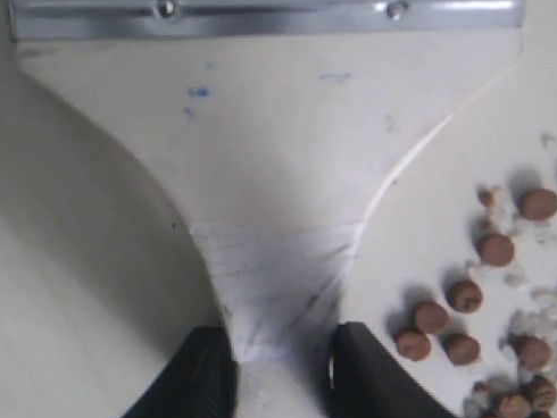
Tell me if point (35,200) is beyond 6 cm from the camera. (Y/N) Y
which of point (127,122) and point (208,302) does the camera see from farther away
Tell me briefly. My answer is point (208,302).
How far away from the viewer does point (248,31) sit in cm? Tell me briefly. Somewhere near 8.9 cm.
Compute the depth of point (452,361) in camera coordinates. Measure in cm. Tell me briefly. 12.9 cm from the camera.
What's the distance from my viewpoint to point (423,130) in cm? Tell me briefly. 9.6 cm from the camera.
Estimate depth: point (53,203). Measure in cm. Tell me briefly. Somewhere near 11.5 cm.
